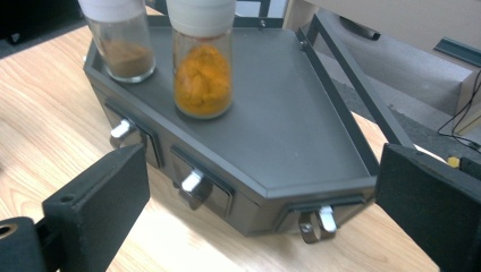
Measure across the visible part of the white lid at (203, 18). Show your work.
Real size ≈ 4.8 cm
Edge pixels: (170, 18), (233, 18)
Size in pixels = 233 − 170 = 63 px
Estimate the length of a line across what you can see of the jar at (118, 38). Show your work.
Real size ≈ 5.3 cm
Edge pixels: (95, 43), (149, 33)
Size in pixels = √((149 − 95)² + (43 − 33)²) = 55 px
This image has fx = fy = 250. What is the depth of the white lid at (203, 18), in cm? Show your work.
Depth = focal length × real size ÷ size in pixels = 250 × 4.8 ÷ 63 = 19.0 cm
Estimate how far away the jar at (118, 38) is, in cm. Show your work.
Depth = focal length × real size ÷ size in pixels = 250 × 5.3 ÷ 55 = 24.1 cm
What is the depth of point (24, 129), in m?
0.370
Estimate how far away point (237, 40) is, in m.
0.365
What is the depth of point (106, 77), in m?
0.264
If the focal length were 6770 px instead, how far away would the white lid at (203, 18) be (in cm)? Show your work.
Depth = focal length × real size ÷ size in pixels = 6770 × 4.8 ÷ 63 = 515.8 cm
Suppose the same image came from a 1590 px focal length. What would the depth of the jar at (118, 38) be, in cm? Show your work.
Depth = focal length × real size ÷ size in pixels = 1590 × 5.3 ÷ 55 = 153.2 cm
